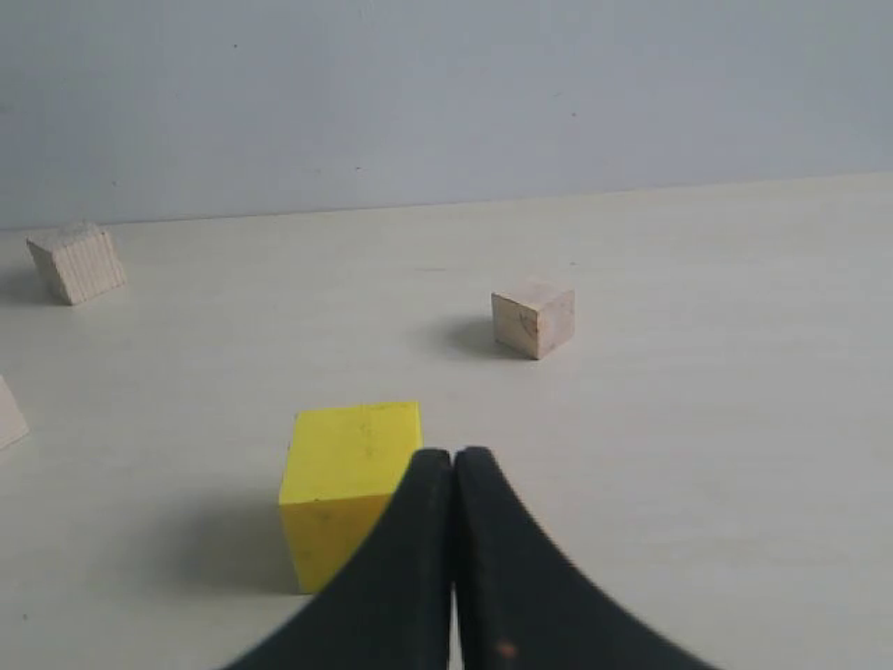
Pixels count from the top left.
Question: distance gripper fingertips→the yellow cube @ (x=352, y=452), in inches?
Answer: Close to 7.8 inches.

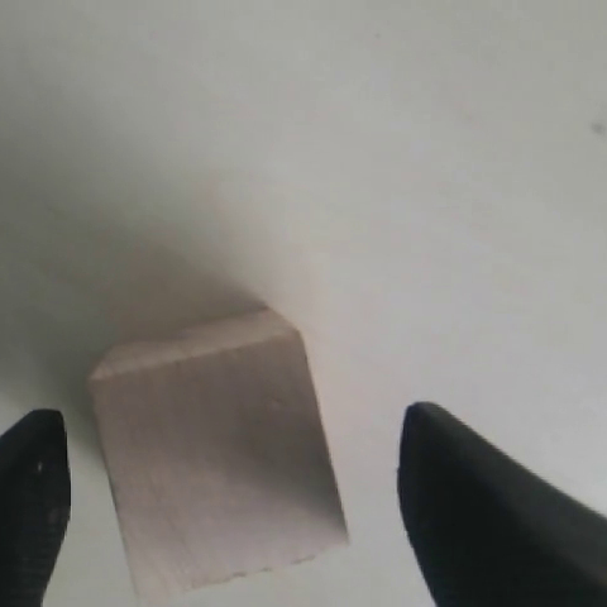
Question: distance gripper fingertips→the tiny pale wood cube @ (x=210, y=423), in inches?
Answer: Close to 0.6 inches.

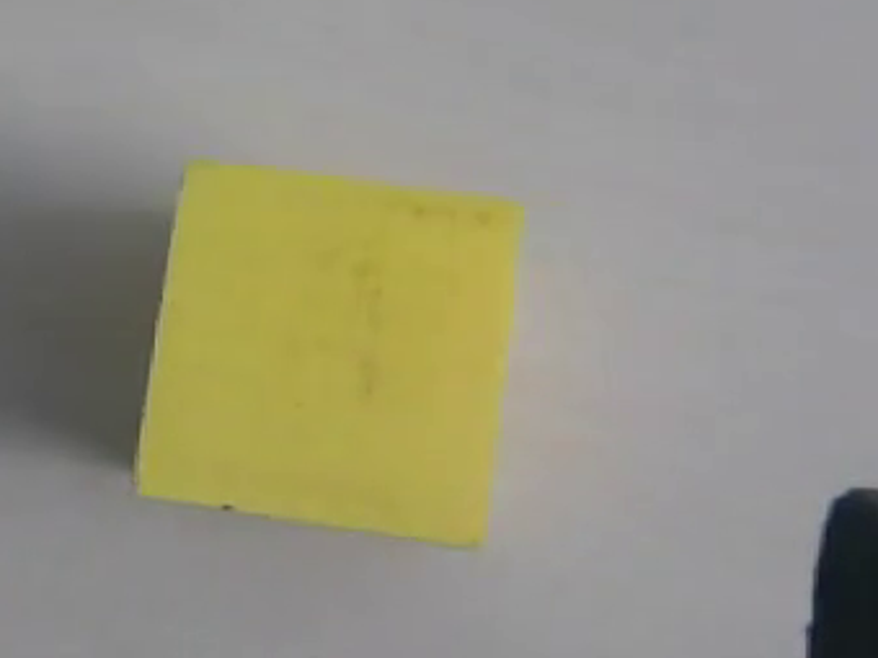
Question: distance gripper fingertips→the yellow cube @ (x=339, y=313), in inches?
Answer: Close to 4.1 inches.

